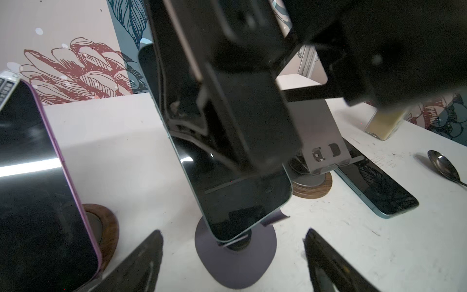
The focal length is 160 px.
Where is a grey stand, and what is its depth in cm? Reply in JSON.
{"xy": [234, 268], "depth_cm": 15.6}
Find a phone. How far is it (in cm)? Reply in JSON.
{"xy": [386, 198], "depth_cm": 22.3}
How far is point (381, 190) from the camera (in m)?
0.23
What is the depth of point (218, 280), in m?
0.15
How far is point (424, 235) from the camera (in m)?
0.20
